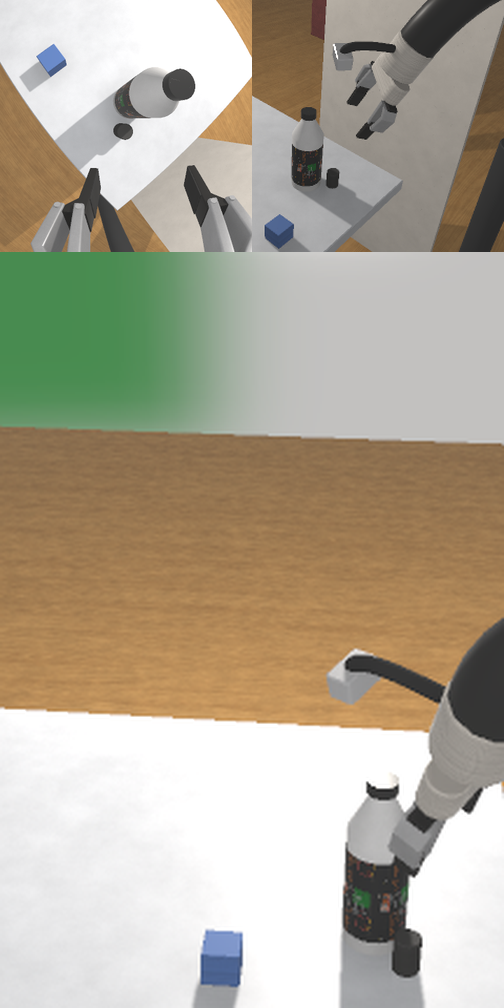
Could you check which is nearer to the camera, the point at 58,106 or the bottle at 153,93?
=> the bottle at 153,93
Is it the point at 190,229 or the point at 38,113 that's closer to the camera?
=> the point at 38,113
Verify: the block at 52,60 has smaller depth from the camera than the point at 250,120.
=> yep
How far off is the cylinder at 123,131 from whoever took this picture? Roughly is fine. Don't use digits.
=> twenty-nine centimetres
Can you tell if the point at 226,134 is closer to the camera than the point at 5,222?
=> nope
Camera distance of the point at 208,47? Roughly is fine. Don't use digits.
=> thirty-eight centimetres
